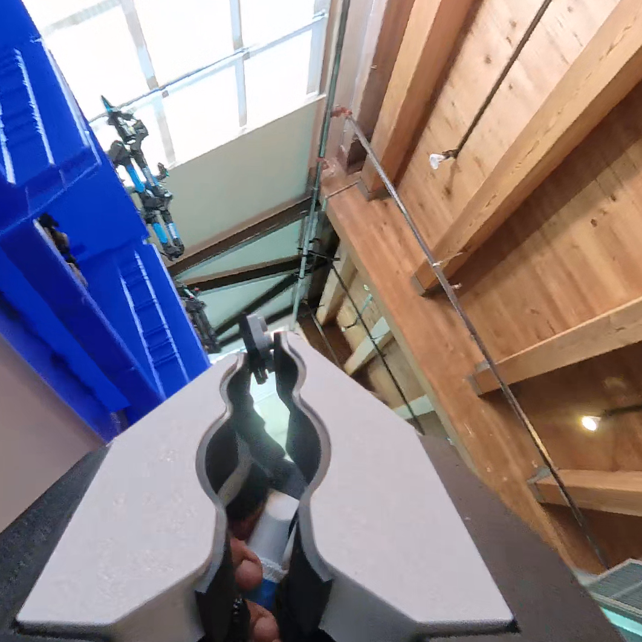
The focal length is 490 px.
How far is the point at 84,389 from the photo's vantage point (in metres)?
0.389

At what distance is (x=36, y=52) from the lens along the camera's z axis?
439 mm

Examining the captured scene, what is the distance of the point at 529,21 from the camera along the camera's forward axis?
3.443 meters

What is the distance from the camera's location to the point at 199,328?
424.3 centimetres

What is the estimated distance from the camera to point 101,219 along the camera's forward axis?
0.580 meters

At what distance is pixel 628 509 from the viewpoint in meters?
3.752

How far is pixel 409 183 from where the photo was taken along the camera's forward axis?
17.791 ft

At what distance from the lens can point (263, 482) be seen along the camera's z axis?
0.863ft
